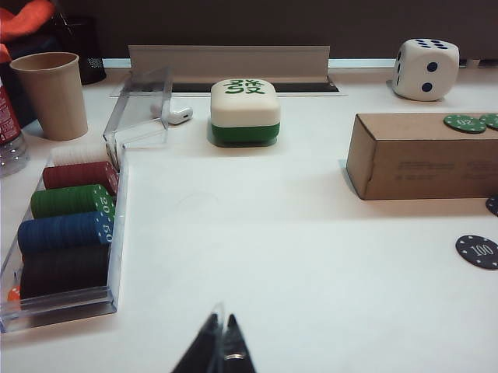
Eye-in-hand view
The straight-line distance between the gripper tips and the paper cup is 42 centimeters.
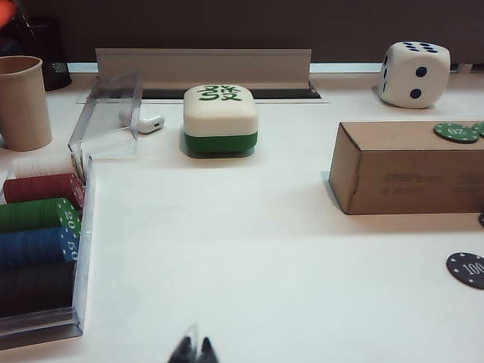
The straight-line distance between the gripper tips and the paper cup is 42 centimeters.
